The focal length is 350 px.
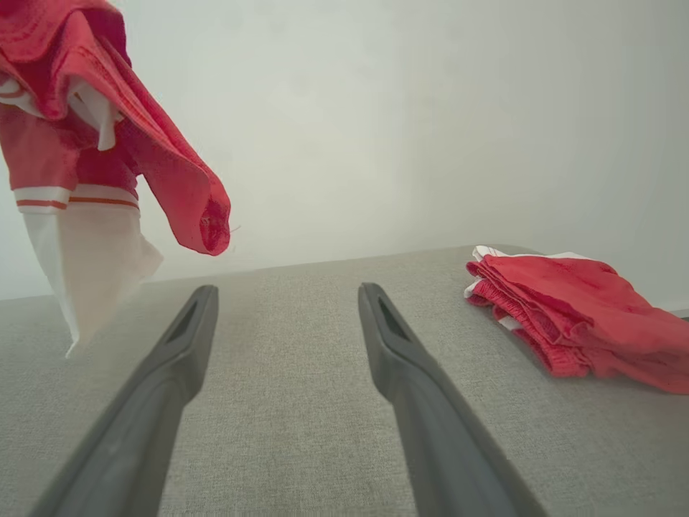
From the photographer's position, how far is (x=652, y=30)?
61.4cm

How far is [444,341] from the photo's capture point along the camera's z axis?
0.32m

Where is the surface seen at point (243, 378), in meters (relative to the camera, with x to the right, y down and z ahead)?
(-0.084, 0.100, 0.277)

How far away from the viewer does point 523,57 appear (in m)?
0.61

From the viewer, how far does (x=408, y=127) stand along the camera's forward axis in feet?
2.05

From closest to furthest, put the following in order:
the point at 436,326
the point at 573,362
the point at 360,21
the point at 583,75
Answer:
the point at 573,362 → the point at 436,326 → the point at 360,21 → the point at 583,75

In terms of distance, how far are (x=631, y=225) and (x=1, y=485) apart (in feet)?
3.20

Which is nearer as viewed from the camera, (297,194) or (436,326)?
(436,326)

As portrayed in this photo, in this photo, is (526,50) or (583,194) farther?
(583,194)

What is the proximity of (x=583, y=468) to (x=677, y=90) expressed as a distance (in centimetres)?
72.8

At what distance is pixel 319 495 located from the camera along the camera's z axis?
197 mm

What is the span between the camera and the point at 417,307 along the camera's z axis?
0.37 meters

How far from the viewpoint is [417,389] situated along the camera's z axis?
7.5cm

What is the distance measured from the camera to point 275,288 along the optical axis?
0.43 meters

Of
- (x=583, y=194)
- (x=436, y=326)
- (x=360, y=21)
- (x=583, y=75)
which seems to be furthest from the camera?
(x=583, y=194)

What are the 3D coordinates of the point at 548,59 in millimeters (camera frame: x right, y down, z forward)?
(323, -316, 612)

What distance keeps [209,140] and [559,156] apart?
0.61m

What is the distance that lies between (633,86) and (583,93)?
87 millimetres

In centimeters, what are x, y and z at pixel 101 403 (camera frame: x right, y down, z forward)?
(-19.7, 11.7, 25.3)

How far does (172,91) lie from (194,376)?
0.61 meters

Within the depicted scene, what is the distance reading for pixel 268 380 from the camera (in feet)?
0.90

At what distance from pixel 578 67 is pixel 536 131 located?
109 mm
